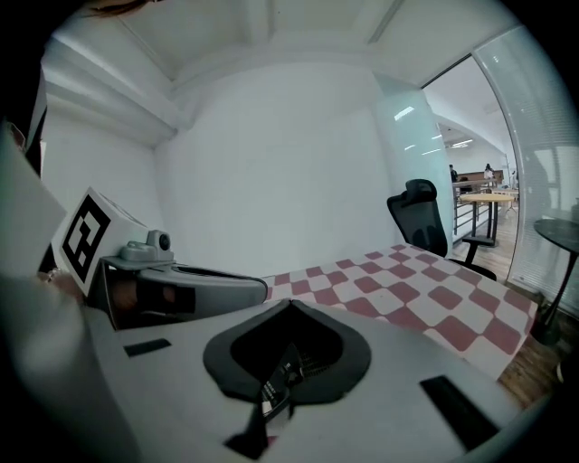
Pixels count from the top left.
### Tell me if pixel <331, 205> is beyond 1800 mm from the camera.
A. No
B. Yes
A. No

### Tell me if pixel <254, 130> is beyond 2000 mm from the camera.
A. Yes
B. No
B. No

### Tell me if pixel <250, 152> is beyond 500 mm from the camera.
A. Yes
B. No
A. Yes

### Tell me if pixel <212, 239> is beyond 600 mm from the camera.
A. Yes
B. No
A. Yes

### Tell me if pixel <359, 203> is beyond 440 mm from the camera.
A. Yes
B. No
A. Yes

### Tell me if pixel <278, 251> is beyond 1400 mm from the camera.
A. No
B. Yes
A. No

